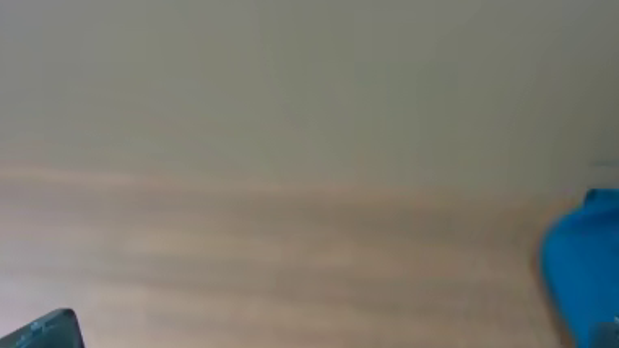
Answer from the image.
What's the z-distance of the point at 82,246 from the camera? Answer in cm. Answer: Approximately 54.3 cm
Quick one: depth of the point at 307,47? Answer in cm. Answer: Approximately 59.2 cm
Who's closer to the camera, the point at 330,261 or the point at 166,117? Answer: The point at 330,261
